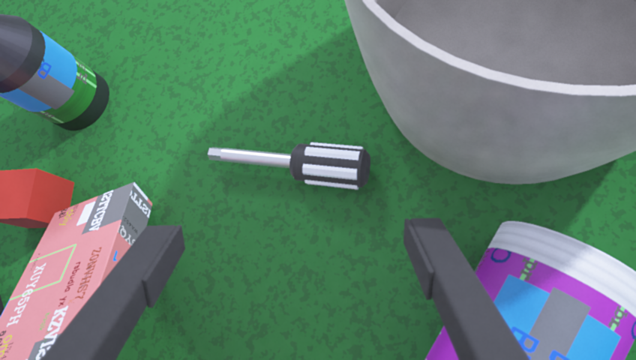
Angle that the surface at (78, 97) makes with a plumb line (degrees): 0
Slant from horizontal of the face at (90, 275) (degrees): 32
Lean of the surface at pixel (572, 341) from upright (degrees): 81
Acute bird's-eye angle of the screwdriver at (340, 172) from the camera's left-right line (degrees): 10
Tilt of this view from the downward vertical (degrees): 21
